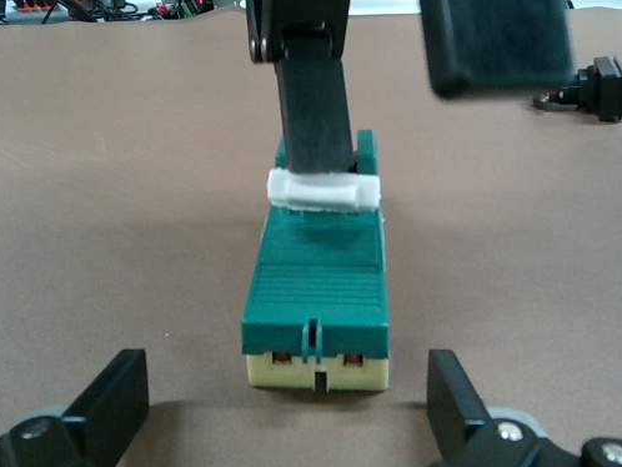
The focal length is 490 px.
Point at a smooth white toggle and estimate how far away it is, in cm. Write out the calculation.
Location: (324, 190)
Endpoints: (267, 188), (380, 195)
Size in the image = sqrt((380 - 267)^2 + (195 - 188)^2) = 113 px
Actual size ≈ 4.2 cm
Depth = focal length * actual size / size in the image = 490 * 4.2 / 113 = 18.2 cm
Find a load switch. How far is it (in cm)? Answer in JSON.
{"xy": [319, 295], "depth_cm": 14.9}
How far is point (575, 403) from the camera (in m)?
0.15
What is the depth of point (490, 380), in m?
0.15
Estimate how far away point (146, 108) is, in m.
0.39
